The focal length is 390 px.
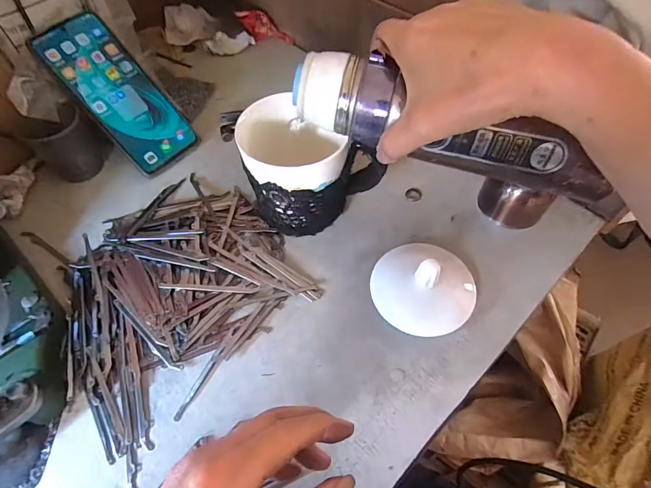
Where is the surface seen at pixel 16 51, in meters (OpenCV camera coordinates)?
(-0.310, -0.191, 0.397)

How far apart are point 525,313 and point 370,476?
18.1 centimetres

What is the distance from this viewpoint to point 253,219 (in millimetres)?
383

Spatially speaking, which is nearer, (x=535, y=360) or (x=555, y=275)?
(x=555, y=275)

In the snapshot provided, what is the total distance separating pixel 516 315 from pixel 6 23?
1.786 feet

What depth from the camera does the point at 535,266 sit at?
349 mm

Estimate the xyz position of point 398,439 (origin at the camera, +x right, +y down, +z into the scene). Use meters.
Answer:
(0.053, 0.142, 0.272)

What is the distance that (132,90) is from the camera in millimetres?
421

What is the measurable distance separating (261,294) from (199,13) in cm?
46.5

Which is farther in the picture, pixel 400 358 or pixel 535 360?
pixel 535 360

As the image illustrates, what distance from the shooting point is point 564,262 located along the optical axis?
1.138 feet

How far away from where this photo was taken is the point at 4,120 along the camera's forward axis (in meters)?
0.386

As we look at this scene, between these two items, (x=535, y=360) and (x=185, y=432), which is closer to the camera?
(x=185, y=432)

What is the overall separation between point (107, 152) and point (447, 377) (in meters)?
0.417

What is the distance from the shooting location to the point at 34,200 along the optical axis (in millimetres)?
408

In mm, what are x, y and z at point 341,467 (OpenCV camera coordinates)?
(11, 157, 262)

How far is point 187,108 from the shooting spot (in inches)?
18.94

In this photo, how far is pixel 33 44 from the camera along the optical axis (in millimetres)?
388

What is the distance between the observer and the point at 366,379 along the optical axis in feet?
0.979

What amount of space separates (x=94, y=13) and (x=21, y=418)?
0.397 meters

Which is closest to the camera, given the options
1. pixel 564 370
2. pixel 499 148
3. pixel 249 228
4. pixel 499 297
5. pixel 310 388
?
pixel 499 148

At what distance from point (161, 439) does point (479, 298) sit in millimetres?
277

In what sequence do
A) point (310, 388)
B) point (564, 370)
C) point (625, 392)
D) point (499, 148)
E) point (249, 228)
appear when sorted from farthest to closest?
point (564, 370) > point (625, 392) > point (249, 228) > point (310, 388) > point (499, 148)
